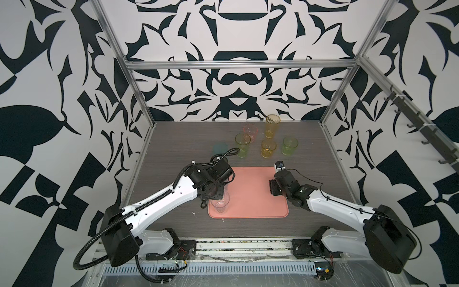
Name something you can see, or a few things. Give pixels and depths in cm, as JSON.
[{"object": "tall amber glass", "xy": [271, 126], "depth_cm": 111.8}, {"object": "short amber glass", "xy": [267, 148], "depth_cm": 107.8}, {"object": "white cable duct", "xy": [245, 269], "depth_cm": 71.6}, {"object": "small circuit board", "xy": [324, 272], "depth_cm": 71.5}]
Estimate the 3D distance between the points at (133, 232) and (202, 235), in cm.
44.6
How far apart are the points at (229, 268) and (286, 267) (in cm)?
22.7
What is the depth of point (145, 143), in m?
1.197
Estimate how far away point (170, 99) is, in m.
1.150
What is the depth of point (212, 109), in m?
1.222
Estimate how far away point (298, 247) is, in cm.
75.5
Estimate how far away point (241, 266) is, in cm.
72.3
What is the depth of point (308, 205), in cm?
60.4
